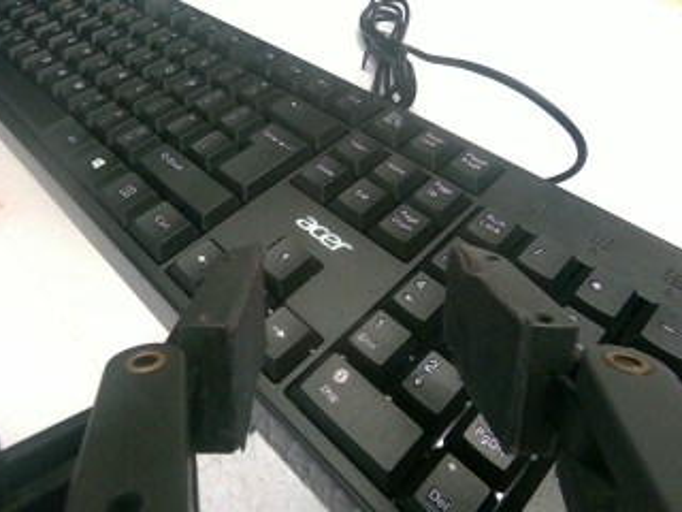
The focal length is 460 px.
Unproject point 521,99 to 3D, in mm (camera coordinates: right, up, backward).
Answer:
(93, 81, -244)

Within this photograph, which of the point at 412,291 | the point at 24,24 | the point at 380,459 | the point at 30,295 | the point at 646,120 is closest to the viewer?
the point at 380,459

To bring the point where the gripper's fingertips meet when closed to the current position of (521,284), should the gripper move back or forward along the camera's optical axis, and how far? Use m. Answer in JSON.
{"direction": "back", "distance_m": 0.031}

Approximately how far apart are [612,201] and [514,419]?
0.159 metres

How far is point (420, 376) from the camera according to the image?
125 millimetres

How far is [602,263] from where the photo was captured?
0.151m

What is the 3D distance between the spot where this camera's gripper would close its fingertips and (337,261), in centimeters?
4.2

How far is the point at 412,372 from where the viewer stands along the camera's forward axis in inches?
4.95

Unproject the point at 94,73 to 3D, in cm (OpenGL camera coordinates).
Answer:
(-12.3, 9.1, -22.4)

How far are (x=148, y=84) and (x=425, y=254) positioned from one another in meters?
0.156

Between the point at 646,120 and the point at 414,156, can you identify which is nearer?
the point at 414,156

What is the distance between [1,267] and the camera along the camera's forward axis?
0.566 feet

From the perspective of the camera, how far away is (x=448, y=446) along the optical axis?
4.60 inches

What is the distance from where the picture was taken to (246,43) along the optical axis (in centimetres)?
23.7

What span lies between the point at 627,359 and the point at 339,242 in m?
0.102

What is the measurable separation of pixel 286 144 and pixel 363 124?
35 mm

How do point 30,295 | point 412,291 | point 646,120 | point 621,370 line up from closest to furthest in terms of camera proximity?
point 621,370 < point 412,291 < point 30,295 < point 646,120

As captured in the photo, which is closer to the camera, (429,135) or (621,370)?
(621,370)

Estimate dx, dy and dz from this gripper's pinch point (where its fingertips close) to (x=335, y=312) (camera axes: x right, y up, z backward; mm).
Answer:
(-4, -11, -29)

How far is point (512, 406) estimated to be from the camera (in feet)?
0.240

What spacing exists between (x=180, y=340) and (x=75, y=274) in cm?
12.7

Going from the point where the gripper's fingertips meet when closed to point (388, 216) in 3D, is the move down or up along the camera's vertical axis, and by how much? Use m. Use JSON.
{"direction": "up", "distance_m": 0.020}

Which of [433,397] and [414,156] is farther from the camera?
[414,156]

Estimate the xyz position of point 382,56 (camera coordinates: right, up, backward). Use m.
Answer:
(0.022, 0.108, -0.251)

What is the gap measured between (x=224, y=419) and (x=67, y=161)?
0.161 meters

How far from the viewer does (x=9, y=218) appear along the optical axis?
18.9cm

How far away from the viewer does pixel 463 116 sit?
0.767 feet
